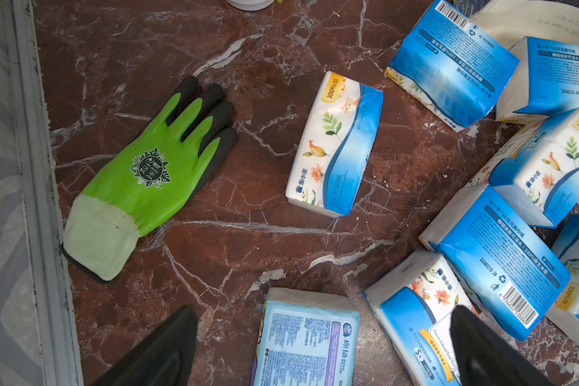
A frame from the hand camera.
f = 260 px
Which way do you shift the gripper sideways to narrow the gap between it and the paler blue pack at (568, 76)?
right
Does the hand show up to the right of the tissue pack at (451, 66) in the frame? (yes/no)
no
In the camera image, which side of the green glove is the hand on: right or left?
right
Tell me: which way should the gripper move sideways to line up with the floral pack at (545, 167), left or right?
right
The direction from the tissue pack at (451, 66) to the green glove in the image: down or up?
down
quick one: in the image, would the green glove go down or up to get to the paler blue pack at (568, 76)?
up
Please state whether the floral pack at (545, 167) is down or up from the paler blue pack at (568, 76) in the image frame.
down
